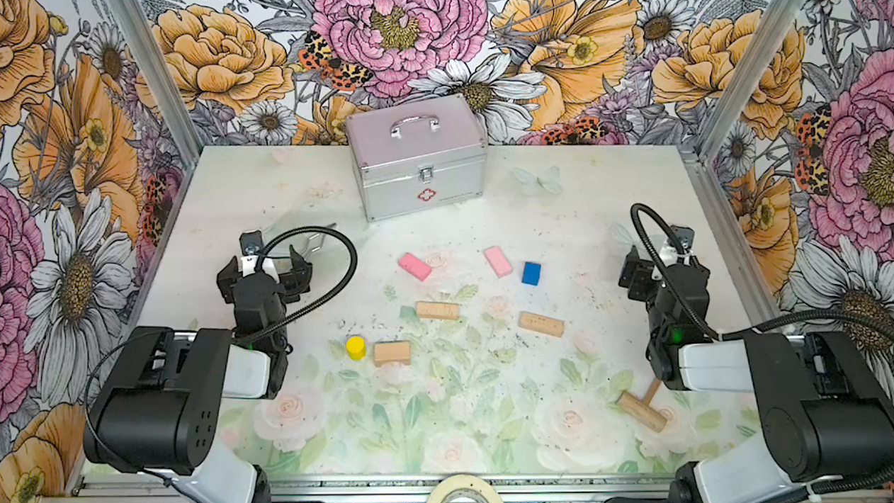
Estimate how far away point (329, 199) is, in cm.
113.9
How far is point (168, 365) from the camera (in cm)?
53.4
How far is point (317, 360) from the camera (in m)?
0.91
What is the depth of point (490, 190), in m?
1.15
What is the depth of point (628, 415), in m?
0.85
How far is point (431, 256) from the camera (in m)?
1.05
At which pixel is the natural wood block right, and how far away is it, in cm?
(552, 326), 94.7 cm
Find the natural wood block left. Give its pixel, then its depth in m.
(426, 309), 0.967 m
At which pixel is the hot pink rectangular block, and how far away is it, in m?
(411, 264), 1.031 m
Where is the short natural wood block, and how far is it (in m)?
(396, 352), 0.902 m
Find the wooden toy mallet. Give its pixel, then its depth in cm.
(640, 409), 84.3 cm
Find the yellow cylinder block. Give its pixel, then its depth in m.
(355, 348), 0.905 m
